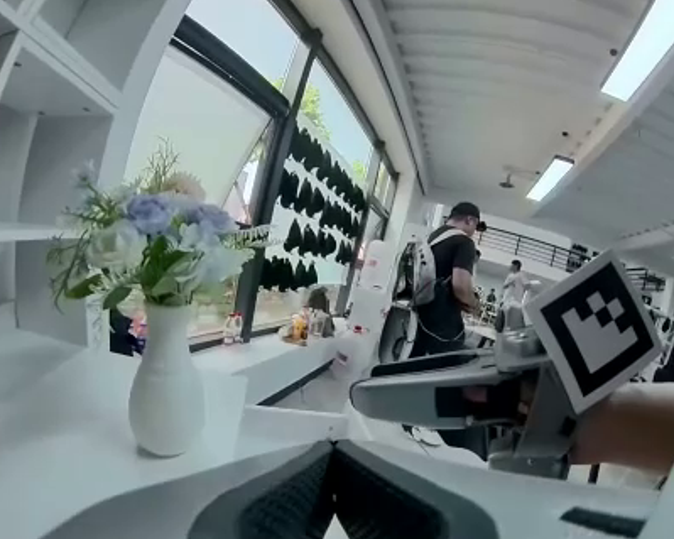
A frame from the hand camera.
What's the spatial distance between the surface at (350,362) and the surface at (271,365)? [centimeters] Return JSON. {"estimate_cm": 101.1}
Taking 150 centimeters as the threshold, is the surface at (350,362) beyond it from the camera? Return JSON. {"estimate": true}
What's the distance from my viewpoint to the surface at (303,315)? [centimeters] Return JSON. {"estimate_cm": 209.3}
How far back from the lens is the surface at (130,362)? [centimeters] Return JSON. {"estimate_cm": 42.1}
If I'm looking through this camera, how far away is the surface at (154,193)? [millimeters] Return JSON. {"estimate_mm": 184}
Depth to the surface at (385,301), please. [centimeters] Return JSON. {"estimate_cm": 249.6}
